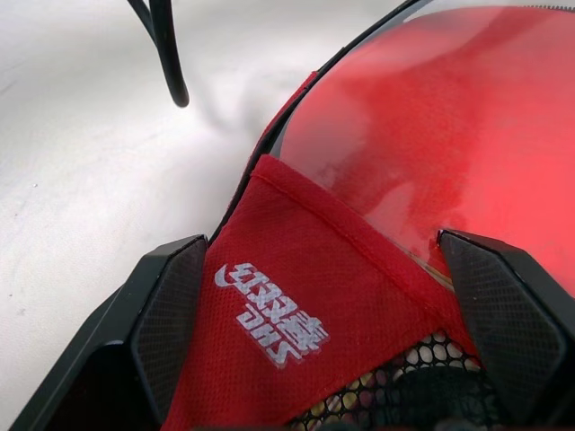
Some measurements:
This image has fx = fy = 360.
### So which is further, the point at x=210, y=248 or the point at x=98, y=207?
point at x=98, y=207

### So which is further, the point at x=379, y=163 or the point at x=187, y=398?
point at x=379, y=163

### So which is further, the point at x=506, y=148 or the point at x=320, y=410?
point at x=506, y=148

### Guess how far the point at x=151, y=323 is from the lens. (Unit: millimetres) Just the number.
66

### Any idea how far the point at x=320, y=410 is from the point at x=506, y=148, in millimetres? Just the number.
99

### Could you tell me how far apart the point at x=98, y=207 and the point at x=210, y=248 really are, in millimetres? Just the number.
77

